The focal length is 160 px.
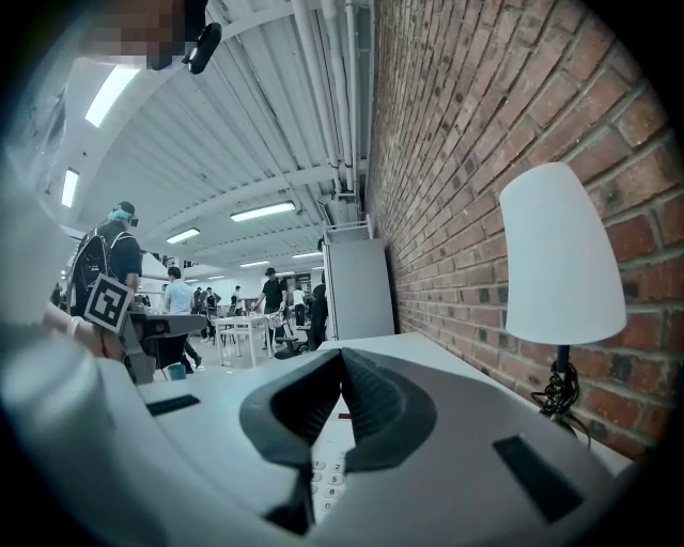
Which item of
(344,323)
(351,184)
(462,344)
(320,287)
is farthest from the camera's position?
(351,184)

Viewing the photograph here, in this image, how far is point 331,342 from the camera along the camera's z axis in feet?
3.217

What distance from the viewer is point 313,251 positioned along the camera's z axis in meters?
3.409

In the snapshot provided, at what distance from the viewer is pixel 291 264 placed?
3405 mm

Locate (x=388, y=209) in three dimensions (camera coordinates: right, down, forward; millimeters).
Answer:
(385, -520, 1274)

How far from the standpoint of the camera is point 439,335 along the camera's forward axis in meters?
0.630

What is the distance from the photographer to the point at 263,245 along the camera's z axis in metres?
3.444

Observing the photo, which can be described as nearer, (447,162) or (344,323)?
(447,162)

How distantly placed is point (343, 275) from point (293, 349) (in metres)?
0.895

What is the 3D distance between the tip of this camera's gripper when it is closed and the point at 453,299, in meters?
0.587

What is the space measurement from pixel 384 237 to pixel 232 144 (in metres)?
2.131

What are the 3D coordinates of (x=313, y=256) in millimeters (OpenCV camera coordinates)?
(-616, -323, 3406)

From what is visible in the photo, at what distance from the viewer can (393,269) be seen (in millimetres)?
1383

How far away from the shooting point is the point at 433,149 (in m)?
0.461

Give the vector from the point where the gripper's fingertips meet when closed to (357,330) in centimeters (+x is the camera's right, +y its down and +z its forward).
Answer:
(13.2, 43.5, 118.5)

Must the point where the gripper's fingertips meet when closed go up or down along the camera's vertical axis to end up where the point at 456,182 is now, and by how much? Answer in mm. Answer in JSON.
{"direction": "up", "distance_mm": 330}

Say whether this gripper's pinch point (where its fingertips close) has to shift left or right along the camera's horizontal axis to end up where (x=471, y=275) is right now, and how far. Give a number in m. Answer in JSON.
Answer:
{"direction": "right", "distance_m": 0.396}

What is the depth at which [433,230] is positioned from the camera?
61.4cm

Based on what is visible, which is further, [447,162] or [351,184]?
[351,184]

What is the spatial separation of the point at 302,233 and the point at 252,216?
1.168 meters

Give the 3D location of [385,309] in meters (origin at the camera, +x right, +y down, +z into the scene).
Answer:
(0.354, 0.309, 1.293)

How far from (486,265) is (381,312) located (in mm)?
1017

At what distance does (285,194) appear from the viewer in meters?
2.587

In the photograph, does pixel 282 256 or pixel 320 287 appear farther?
pixel 282 256

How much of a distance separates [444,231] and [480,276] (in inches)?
9.04

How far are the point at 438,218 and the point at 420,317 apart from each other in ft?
1.846

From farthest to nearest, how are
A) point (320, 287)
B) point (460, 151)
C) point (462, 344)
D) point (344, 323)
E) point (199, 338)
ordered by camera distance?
point (199, 338), point (320, 287), point (344, 323), point (462, 344), point (460, 151)
